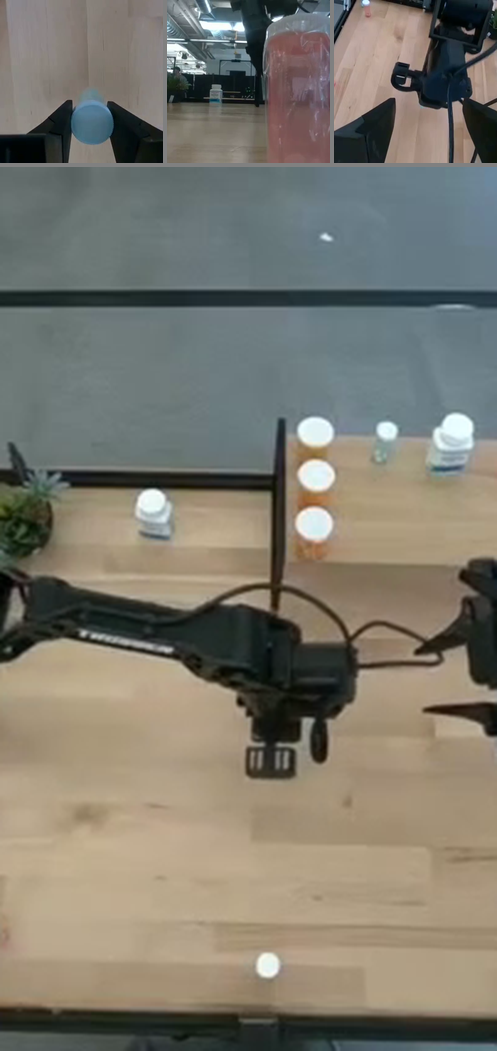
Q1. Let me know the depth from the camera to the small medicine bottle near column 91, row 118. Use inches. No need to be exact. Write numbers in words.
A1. Three inches

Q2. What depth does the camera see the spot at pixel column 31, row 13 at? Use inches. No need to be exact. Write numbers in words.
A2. Seven inches

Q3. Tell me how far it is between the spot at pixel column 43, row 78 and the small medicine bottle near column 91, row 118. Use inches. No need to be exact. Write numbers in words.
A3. Four inches

